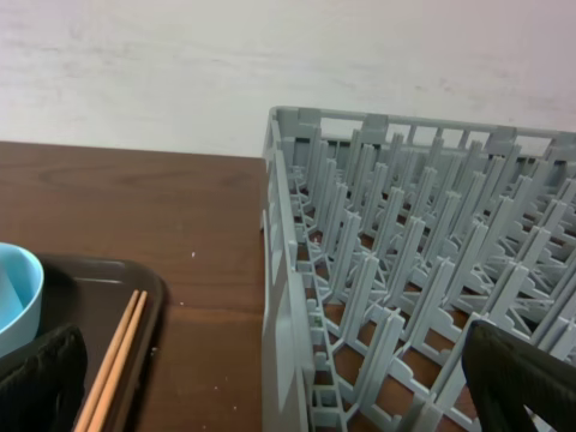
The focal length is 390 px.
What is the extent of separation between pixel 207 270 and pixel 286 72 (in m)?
0.322

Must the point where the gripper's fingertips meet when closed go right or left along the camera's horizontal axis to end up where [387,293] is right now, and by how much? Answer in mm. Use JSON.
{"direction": "right", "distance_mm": 95}

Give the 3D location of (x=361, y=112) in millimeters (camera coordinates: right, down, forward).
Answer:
(109, -155, 588)

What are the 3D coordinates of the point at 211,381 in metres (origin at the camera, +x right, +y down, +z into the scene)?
(-0.054, 0.117, 0.274)

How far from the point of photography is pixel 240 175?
0.553m

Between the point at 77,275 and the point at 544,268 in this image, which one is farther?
the point at 544,268

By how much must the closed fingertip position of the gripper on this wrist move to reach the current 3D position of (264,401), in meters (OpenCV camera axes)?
(-0.010, 0.087, 0.160)

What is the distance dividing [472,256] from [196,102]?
41.5cm

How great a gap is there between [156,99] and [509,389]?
1.851 feet

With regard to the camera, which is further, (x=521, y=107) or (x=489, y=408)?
(x=521, y=107)

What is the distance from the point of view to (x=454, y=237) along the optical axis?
464 millimetres

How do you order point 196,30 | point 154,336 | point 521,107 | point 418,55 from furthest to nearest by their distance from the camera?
point 521,107 > point 418,55 > point 196,30 > point 154,336

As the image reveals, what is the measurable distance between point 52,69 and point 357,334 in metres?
0.526

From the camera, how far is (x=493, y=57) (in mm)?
569

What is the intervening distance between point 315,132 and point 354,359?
32.4 cm

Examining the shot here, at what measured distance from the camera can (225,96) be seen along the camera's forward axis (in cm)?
56.0

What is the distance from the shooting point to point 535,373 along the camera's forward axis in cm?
7.3

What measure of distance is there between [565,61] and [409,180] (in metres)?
0.310

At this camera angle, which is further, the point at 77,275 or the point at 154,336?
the point at 77,275

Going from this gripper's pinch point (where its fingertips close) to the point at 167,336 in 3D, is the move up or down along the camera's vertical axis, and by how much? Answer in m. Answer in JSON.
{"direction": "down", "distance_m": 0.060}

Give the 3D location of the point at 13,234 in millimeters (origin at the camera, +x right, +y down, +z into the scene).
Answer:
(-280, 19, 378)

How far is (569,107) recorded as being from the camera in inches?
24.35

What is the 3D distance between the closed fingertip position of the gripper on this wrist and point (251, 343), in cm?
22.3

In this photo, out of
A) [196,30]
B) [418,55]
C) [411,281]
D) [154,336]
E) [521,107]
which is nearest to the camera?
[154,336]

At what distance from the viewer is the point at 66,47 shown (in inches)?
19.93

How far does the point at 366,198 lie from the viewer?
50.2cm

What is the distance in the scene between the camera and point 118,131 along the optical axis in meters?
0.570
